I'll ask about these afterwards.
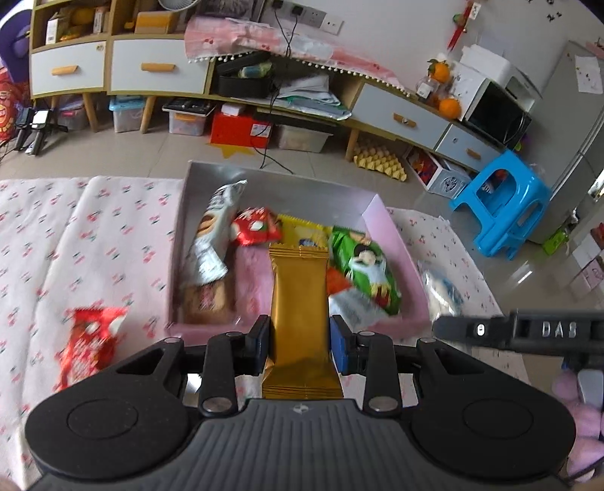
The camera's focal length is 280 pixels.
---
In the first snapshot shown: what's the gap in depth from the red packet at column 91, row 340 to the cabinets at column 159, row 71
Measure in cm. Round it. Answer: roughly 54 cm
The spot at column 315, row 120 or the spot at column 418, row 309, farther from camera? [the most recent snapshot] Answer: the spot at column 315, row 120
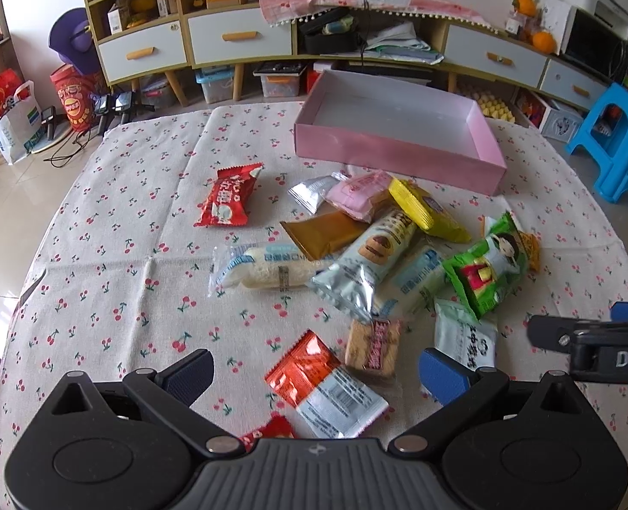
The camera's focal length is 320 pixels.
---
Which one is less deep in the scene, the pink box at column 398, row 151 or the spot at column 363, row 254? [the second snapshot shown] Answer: the spot at column 363, row 254
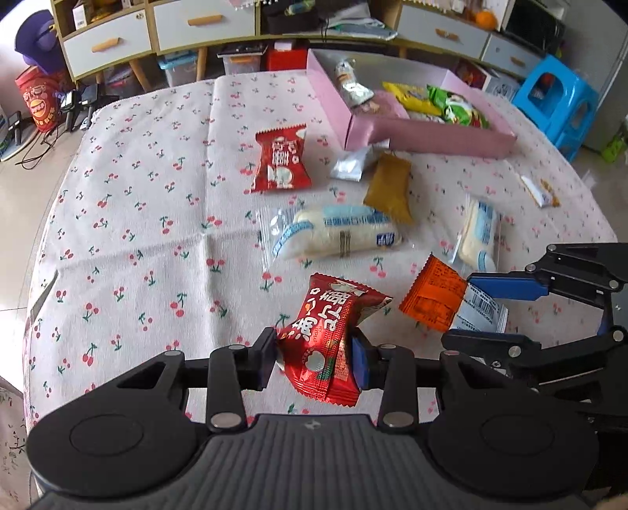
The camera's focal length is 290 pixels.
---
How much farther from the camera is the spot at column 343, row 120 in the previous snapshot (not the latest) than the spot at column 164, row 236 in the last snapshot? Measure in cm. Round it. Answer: 20 cm
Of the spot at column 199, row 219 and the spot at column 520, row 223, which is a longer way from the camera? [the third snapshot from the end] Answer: the spot at column 520, row 223
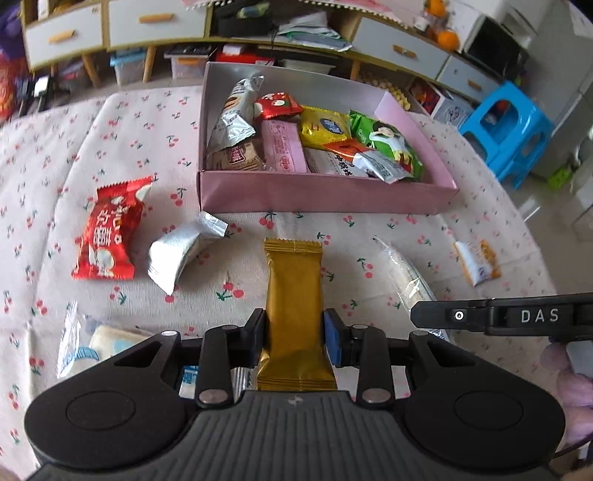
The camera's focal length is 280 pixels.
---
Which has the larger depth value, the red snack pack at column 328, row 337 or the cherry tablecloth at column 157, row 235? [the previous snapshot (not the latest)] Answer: the cherry tablecloth
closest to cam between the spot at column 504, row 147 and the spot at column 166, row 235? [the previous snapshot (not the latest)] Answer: the spot at column 166, row 235
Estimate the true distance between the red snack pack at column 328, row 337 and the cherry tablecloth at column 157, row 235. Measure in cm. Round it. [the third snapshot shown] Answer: roughly 17 cm
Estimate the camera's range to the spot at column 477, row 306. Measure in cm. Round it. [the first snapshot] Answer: roughly 35 cm
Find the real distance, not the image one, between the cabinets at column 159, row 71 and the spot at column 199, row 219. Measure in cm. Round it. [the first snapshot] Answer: roughly 79 cm
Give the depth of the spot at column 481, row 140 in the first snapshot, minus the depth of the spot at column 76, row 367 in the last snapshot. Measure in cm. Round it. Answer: 98 cm
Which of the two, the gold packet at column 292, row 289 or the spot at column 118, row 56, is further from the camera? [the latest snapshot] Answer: the spot at column 118, row 56
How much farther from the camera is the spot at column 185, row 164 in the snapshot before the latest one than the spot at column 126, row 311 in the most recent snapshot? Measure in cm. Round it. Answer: 11 cm
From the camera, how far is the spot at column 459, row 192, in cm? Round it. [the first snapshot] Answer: roughly 133 cm
